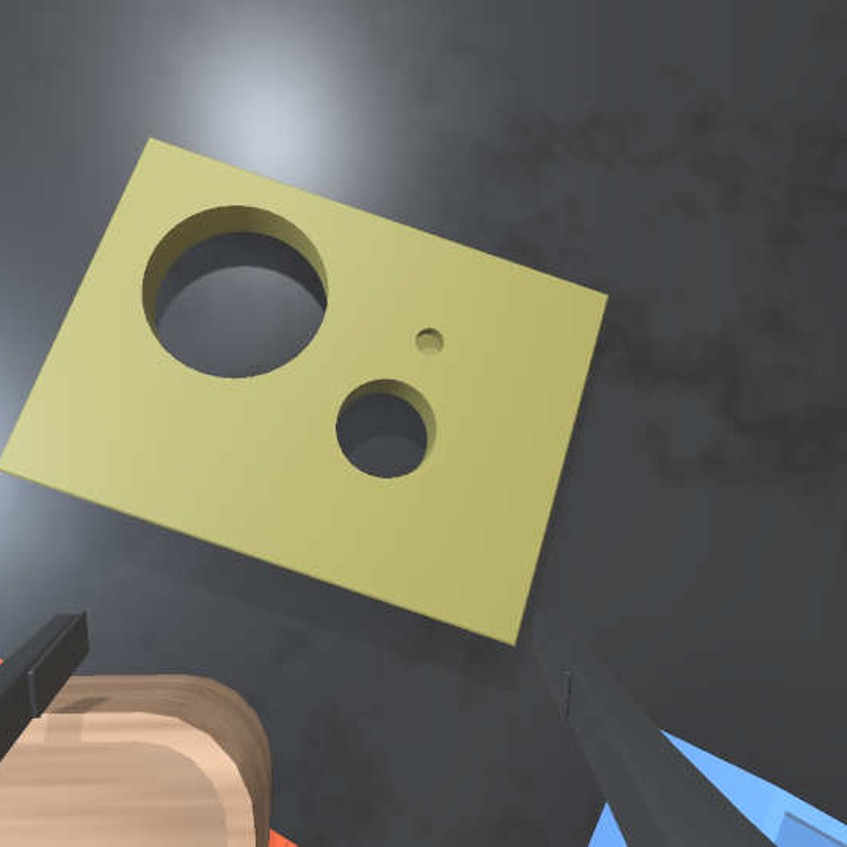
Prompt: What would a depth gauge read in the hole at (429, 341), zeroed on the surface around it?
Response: 0.4 centimetres.

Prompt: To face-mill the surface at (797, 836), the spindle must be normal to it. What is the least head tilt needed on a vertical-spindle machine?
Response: 0°.

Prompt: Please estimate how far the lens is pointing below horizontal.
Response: 75°.

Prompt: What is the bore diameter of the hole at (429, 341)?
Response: 0.7 centimetres.

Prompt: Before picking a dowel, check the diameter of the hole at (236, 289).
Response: 4.5 centimetres.

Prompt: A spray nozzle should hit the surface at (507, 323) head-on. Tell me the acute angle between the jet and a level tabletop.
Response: 90°.

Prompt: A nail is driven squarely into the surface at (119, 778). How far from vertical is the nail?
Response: 0°.

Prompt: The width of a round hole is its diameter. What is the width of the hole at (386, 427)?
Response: 2.4 centimetres.

